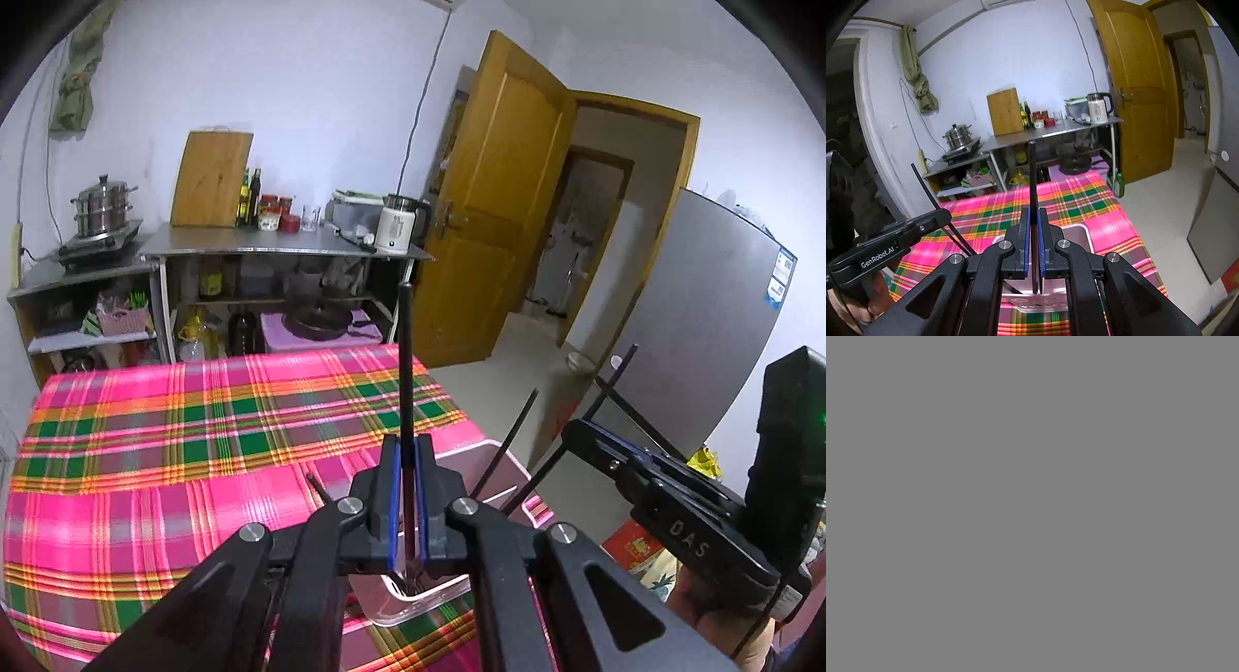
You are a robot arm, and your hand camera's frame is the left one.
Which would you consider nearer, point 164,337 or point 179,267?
point 164,337

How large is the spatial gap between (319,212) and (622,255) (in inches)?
97.95

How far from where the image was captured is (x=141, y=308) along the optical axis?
811 mm

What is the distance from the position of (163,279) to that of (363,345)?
35.26 inches

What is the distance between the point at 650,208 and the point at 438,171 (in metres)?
1.912

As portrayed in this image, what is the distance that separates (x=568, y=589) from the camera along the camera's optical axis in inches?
1.78

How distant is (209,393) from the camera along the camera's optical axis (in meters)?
0.413

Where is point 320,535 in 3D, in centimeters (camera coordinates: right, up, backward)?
(-2.1, -4.0, -6.3)

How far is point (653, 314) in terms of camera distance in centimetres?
80.7

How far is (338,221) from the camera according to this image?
137.2cm

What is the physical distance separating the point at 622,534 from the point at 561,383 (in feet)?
4.783

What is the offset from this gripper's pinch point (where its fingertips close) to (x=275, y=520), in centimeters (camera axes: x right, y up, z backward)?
(-14.6, -13.7, -16.1)

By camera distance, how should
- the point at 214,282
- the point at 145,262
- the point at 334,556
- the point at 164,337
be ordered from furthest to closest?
the point at 214,282 → the point at 164,337 → the point at 145,262 → the point at 334,556

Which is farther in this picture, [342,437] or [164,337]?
[164,337]

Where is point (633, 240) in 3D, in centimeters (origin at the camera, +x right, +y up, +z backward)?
(194.6, 106.0, -210.8)

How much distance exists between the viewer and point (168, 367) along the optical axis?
16.83 inches

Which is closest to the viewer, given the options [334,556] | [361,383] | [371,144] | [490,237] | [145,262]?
[334,556]

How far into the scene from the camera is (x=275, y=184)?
1214 millimetres

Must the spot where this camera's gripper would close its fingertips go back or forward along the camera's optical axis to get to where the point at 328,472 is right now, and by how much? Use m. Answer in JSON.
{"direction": "forward", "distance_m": 0.236}

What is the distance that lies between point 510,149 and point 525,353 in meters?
1.689

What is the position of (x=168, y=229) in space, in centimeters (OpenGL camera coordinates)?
(-102.7, 56.6, -97.6)

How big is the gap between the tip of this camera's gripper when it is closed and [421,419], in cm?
37.0

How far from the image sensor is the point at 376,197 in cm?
132.1

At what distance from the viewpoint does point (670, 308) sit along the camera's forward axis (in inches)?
29.39

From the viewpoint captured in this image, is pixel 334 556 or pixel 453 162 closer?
pixel 334 556

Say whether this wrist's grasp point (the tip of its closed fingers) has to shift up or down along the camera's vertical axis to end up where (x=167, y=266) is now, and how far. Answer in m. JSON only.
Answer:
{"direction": "up", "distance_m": 0.366}

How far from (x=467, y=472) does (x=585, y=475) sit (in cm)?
108.8
